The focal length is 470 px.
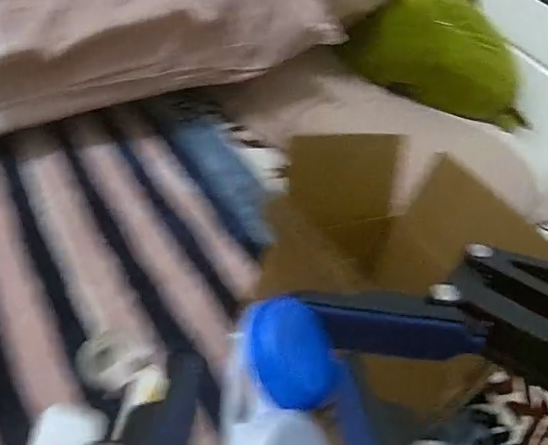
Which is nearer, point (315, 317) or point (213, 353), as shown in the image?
point (315, 317)

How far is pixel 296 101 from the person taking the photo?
0.645 metres

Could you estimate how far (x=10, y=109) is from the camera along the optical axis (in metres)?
0.428

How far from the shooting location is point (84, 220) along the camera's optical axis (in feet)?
1.376

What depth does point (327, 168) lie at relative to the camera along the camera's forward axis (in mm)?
324

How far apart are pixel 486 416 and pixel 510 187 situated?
32.8cm

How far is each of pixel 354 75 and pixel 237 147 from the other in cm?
29.1

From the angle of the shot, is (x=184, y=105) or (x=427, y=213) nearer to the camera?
(x=427, y=213)

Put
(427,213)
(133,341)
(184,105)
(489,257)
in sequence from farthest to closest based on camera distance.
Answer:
(184,105) → (427,213) → (133,341) → (489,257)

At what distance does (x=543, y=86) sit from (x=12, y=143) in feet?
2.788

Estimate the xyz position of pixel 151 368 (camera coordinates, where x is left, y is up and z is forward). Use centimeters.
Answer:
(8.6, -10.2, 30.9)

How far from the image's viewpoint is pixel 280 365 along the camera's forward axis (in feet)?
0.349

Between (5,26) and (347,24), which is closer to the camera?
(5,26)

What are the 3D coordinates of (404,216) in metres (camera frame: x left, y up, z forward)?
(-0.112, 0.005, 0.392)

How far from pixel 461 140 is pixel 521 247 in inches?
13.53

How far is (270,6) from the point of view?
56.5 centimetres

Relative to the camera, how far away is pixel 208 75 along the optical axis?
581mm

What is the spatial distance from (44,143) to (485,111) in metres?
0.670

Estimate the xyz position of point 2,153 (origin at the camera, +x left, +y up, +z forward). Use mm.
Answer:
(303, 81, 455)

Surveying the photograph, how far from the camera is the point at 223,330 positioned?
0.374 m

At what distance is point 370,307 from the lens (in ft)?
0.420

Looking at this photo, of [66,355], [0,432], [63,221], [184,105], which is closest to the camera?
[0,432]

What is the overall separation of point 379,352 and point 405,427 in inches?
1.73
